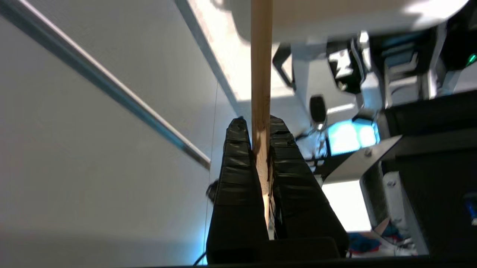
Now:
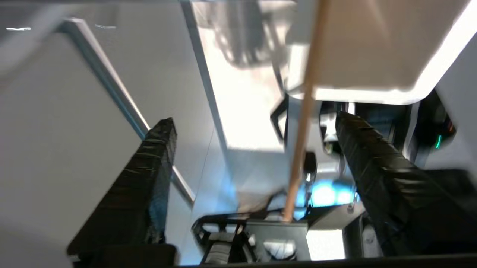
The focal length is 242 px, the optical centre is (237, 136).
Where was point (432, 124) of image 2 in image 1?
[466, 32]
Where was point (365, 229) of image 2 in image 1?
[386, 173]
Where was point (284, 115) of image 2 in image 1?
[287, 58]
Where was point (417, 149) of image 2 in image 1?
[446, 67]
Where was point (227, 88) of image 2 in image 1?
[223, 37]
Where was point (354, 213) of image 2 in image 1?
[373, 157]
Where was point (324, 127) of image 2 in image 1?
[334, 62]
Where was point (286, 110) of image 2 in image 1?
[288, 50]
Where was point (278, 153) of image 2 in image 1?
[289, 99]
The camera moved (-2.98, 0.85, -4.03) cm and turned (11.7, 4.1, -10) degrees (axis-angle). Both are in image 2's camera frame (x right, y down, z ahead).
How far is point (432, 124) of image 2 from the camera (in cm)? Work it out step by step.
Same point in image 1: (466, 32)
Lens distortion: small
Corrected for the turn = (466, 32) rotated by (-11.7, -4.1, 10) degrees = (435, 125)
Parallax in x = 435 − 432 = 3 px, too small to triangulate
Depth ≈ 63.8 cm
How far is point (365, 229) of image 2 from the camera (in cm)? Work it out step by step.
Same point in image 1: (386, 173)
Lens distortion: small
Corrected for the turn = (386, 173) rotated by (-11.7, -4.1, 10) degrees = (359, 248)
Parallax in y = 248 − 229 = 19 px
Pixels from centre = 248 − 136 = 112 px
Depth = (focal length × move down − pixels from centre × move ahead) / parallax = (242 × 0.85 − 112 × (-4.03)) / 19 = (205.7 − (-451.36)) / 19 = 657.06 / 19 = 34.6 cm
